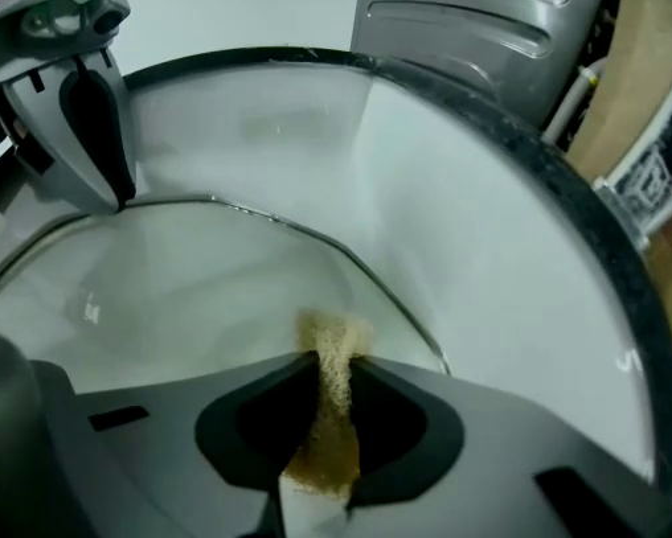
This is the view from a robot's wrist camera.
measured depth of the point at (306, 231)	18 centimetres
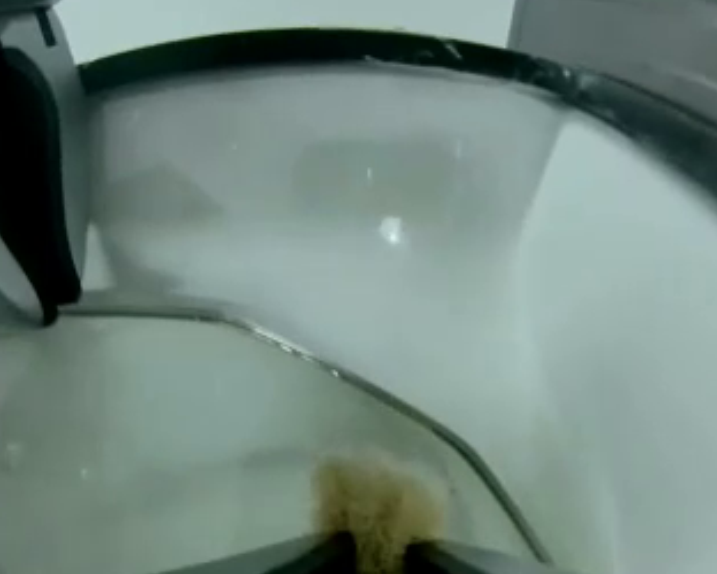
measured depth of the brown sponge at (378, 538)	9 centimetres
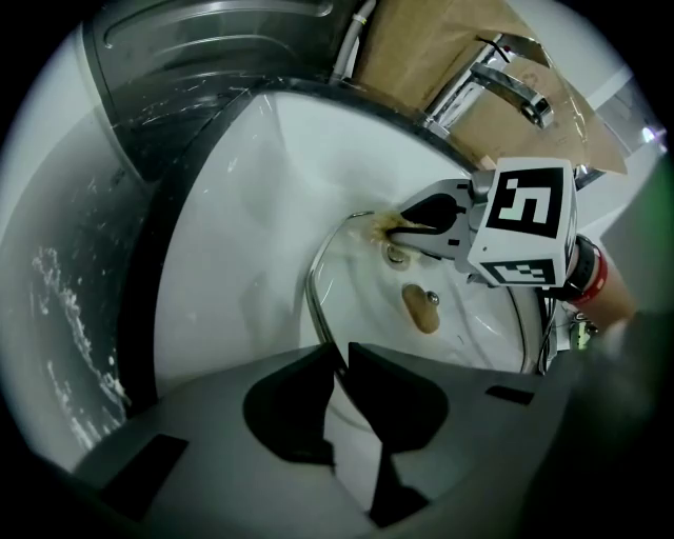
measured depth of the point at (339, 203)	23 centimetres
